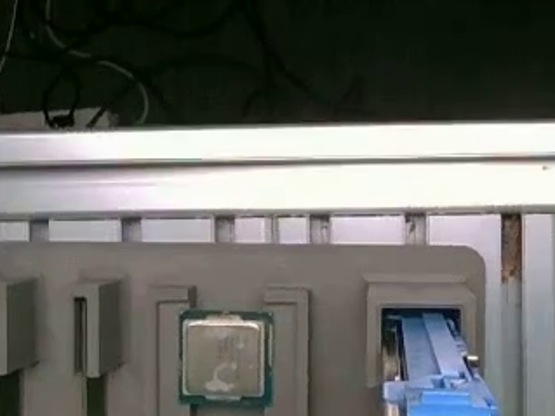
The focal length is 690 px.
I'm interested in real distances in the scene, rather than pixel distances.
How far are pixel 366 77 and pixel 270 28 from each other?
0.571ft

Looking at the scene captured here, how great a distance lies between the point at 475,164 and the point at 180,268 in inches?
5.05

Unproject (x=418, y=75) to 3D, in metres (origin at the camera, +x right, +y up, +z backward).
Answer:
(0.226, 0.211, -1.083)

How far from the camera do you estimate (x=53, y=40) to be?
119.0 cm

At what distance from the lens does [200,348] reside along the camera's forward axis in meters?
0.274

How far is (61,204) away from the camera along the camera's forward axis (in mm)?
303

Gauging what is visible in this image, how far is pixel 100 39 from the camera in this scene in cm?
117.6

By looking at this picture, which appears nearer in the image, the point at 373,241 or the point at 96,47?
the point at 373,241

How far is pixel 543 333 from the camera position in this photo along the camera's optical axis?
274 millimetres

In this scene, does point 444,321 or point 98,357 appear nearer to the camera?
point 444,321

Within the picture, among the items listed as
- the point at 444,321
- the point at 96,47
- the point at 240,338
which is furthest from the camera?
the point at 96,47

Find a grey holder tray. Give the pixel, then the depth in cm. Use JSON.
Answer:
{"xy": [58, 279], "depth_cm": 29.2}

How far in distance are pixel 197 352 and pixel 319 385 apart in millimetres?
50

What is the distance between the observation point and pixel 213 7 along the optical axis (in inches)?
44.84

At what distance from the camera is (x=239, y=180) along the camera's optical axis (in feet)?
0.958

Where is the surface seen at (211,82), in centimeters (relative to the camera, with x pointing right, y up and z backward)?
(-10.5, 20.3, -114.3)

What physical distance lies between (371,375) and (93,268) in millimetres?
121

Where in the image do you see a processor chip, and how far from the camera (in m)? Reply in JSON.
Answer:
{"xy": [227, 359], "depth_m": 0.272}

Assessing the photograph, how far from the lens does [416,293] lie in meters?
0.255
